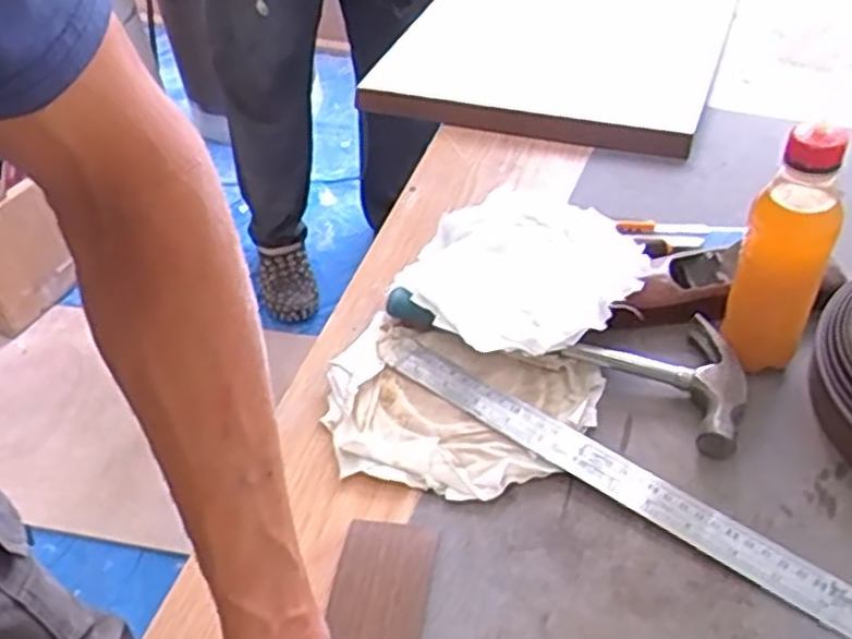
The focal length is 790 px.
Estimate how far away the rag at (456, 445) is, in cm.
52.5
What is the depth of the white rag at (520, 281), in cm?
59.9
